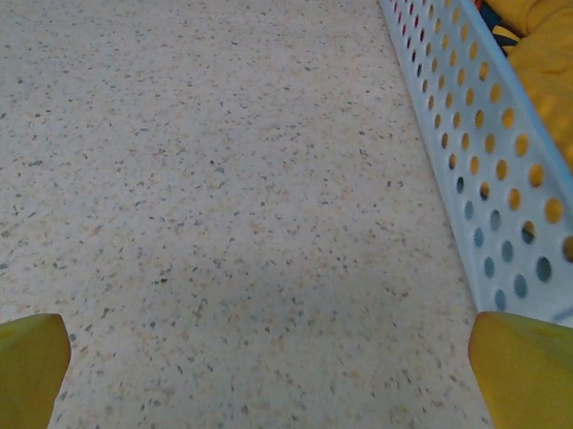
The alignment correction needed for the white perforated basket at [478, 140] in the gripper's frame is 3.7 in to the right and 0.5 in up.
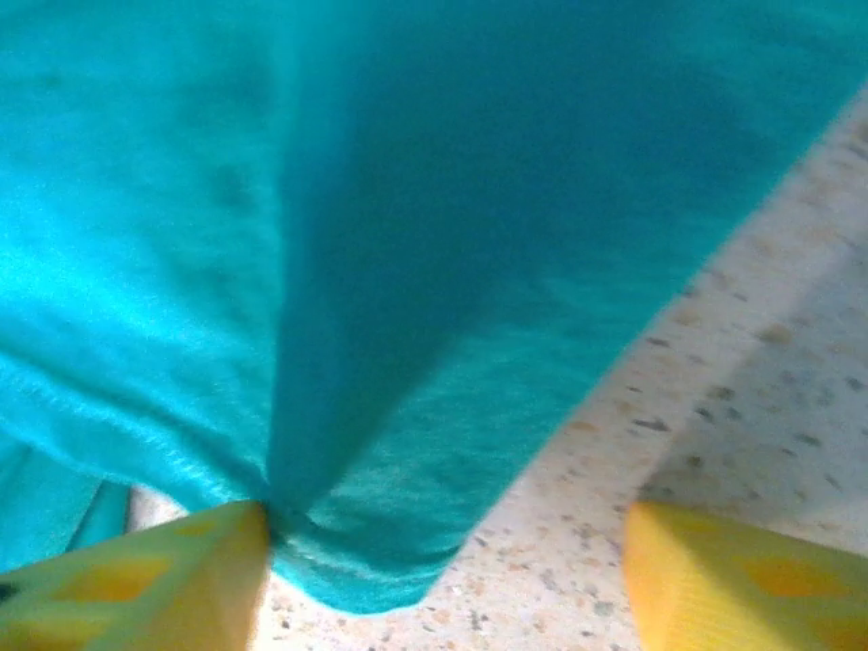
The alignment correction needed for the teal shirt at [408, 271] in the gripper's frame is 0.2 in to the left and 1.7 in up.
